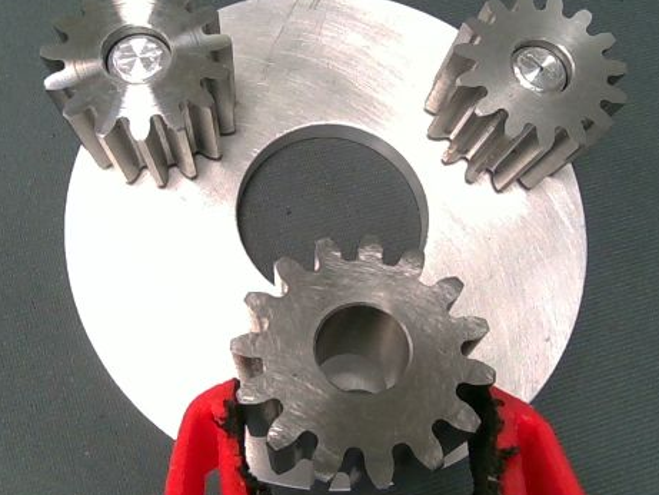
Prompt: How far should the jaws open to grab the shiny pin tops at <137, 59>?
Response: 14 mm

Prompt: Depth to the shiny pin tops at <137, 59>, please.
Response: 137 mm

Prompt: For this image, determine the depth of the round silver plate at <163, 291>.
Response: 149 mm

